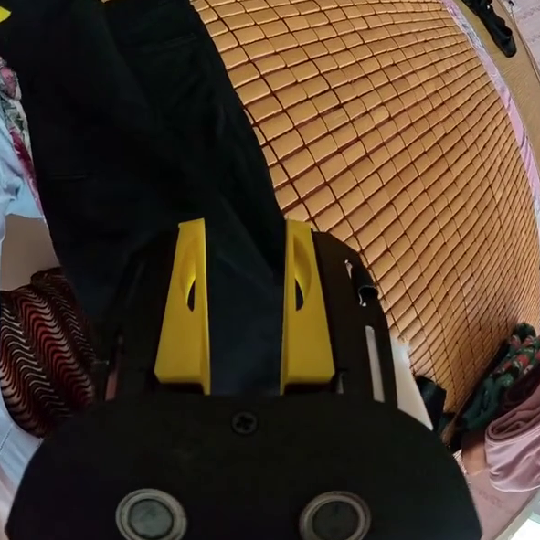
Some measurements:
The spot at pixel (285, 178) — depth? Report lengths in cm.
27.6 centimeters
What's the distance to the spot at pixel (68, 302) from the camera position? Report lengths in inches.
17.7 inches
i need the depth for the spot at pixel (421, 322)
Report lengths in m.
0.383 meters
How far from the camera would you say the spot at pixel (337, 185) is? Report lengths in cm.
29.9 centimeters
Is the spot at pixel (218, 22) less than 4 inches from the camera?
no
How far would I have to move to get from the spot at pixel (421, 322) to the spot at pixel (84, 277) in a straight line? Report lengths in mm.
472 millimeters
